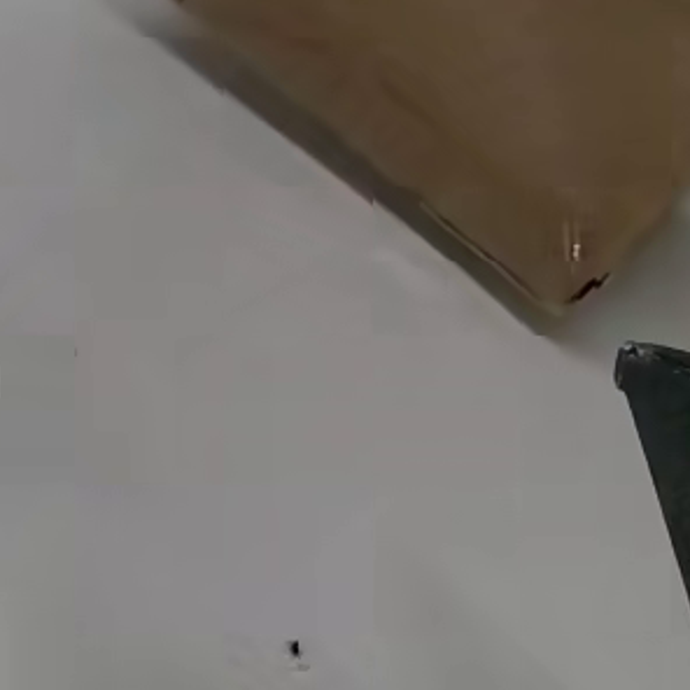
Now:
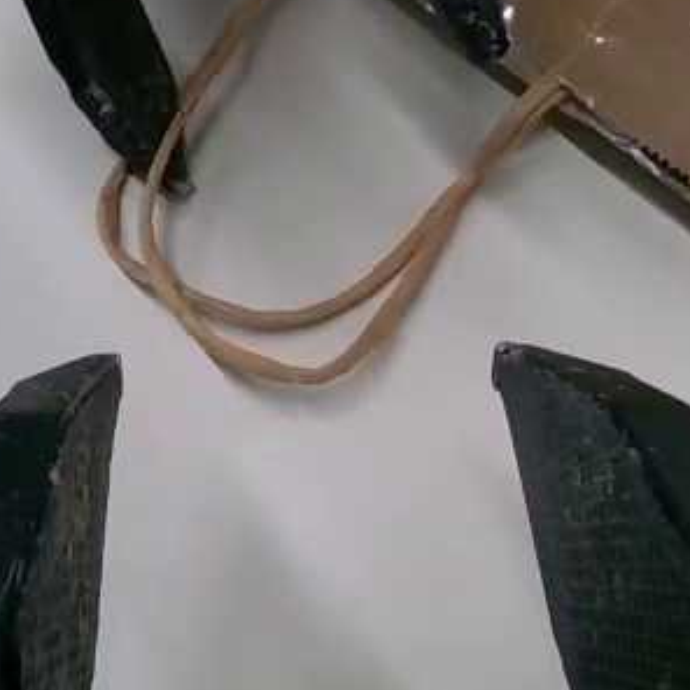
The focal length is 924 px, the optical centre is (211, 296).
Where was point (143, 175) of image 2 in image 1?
moved
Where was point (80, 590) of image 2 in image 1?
on the gripper
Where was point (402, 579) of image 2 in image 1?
out of view
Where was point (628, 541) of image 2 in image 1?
on the gripper
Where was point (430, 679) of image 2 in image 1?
out of view
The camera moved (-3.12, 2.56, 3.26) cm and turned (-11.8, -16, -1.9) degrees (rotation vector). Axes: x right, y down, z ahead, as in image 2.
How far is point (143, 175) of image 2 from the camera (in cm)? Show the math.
Same point in image 1: it moved, so can't triangulate
Estimated depth: about 19.7 cm
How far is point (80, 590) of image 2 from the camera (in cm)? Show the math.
Same point in image 1: it moves with the camera, so can't triangulate
Estimated depth: about 7.8 cm
